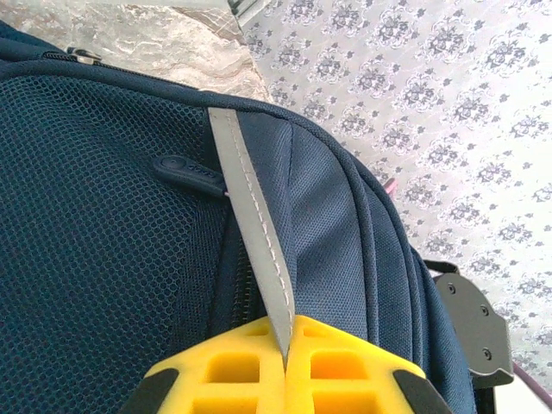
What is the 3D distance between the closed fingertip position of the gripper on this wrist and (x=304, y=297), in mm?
15

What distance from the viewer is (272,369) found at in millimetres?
63

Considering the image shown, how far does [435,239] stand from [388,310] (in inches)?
23.82

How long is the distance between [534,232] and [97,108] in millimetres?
678

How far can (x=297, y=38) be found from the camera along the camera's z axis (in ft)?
2.127

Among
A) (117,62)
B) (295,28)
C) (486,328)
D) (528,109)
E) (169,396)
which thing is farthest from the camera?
(295,28)

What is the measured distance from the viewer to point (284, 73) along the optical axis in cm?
69.3

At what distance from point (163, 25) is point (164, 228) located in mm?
481

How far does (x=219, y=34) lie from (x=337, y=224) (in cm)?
55.5

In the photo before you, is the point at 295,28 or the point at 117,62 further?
the point at 295,28

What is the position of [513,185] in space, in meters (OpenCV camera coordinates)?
(0.391, -0.036, 0.562)

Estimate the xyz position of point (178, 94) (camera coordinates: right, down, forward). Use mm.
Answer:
(-39, -43, 129)

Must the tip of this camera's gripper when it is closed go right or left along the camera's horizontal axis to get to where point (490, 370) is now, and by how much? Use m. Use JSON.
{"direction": "right", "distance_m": 0.111}

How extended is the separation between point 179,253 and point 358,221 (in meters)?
0.069

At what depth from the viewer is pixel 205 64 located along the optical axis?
53.3cm

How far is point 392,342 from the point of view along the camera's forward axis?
0.124 m

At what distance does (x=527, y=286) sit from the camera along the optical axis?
61.7cm

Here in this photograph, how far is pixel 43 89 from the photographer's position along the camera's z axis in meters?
0.132

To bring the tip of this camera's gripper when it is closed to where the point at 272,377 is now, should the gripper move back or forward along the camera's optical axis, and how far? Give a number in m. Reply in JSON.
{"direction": "back", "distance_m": 0.032}

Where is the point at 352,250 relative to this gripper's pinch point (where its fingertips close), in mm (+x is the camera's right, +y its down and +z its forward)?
(25, -19, 31)

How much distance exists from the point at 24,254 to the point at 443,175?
2.089 ft

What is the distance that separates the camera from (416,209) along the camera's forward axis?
2.186 feet

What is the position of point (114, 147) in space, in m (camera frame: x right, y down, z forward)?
(-0.062, -0.022, 0.126)

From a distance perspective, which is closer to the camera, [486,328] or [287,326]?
[287,326]

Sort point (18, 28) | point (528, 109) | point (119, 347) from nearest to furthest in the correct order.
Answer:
point (119, 347)
point (18, 28)
point (528, 109)

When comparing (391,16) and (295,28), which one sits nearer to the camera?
(391,16)

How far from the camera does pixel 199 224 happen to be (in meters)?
0.117
